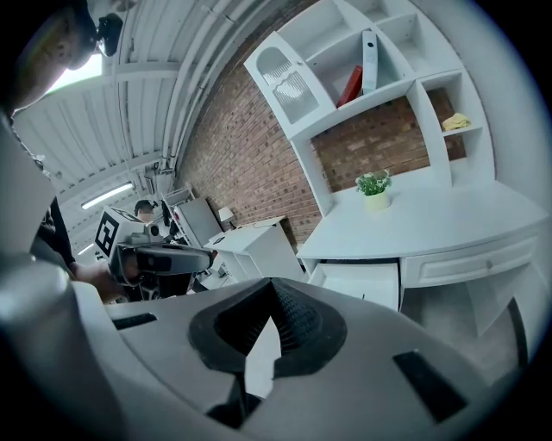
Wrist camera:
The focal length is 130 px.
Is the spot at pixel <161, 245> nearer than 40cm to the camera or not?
yes

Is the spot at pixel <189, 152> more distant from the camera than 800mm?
yes

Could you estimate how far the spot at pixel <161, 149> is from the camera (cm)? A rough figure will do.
Close to 209cm.

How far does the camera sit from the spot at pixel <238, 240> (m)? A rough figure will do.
Close to 1.26m.

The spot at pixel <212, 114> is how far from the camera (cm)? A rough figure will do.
Close to 133cm.

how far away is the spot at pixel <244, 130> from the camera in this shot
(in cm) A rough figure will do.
About 118cm from the camera.

